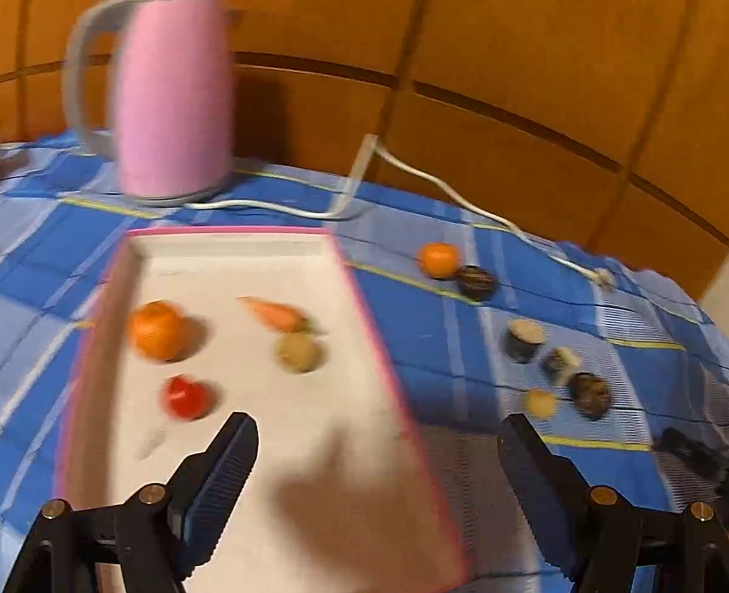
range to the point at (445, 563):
14.9cm
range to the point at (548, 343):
35.1cm
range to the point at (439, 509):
16.5cm
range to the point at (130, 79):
27.9cm
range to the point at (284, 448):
20.1cm
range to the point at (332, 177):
51.1cm
